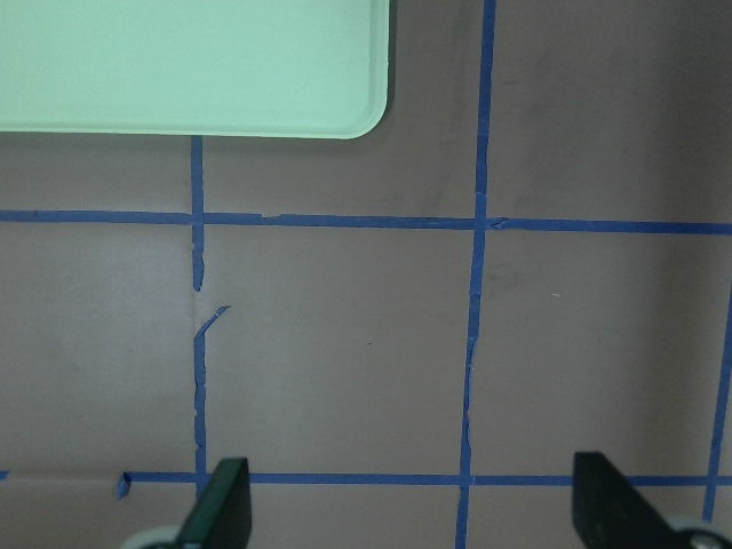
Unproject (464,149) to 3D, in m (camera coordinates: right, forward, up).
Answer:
(0.083, 0.451, 0.108)

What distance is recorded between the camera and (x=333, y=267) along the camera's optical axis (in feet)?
1.513

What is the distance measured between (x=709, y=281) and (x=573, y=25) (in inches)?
9.99

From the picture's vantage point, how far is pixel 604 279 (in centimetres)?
46.9

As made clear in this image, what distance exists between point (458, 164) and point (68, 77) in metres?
0.329

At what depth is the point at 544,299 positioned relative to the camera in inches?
18.50

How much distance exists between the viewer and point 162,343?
46.6 centimetres

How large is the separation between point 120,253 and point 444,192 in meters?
0.282

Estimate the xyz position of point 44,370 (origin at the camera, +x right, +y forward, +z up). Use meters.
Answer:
(-0.285, 0.466, -0.083)

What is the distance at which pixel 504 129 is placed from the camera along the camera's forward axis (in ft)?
1.476

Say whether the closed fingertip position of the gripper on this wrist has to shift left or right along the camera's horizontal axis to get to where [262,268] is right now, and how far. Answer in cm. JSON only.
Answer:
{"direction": "left", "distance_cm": 10.3}

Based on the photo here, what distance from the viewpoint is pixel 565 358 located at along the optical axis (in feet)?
1.566

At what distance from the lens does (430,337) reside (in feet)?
1.547

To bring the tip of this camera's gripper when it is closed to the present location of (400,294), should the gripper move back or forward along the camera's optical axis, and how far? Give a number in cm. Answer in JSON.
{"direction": "forward", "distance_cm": 30.5}

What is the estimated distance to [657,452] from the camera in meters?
0.491

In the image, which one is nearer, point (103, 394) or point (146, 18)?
point (146, 18)

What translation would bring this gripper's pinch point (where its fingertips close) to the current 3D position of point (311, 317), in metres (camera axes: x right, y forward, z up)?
(-0.061, 0.306, 0.022)

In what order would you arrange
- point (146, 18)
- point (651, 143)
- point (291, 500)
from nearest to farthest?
point (146, 18) → point (651, 143) → point (291, 500)

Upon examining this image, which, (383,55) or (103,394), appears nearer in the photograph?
(383,55)

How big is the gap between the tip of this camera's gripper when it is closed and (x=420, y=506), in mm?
368

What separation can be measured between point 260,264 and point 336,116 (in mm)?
142

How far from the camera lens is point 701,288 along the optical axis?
1.550ft

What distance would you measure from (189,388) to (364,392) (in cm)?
15.5

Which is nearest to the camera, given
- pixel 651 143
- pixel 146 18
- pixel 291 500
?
pixel 146 18

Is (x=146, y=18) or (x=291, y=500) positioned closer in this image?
(x=146, y=18)

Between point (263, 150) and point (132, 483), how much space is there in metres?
0.322

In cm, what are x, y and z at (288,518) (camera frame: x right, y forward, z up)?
(-7.3, 49.0, -22.4)
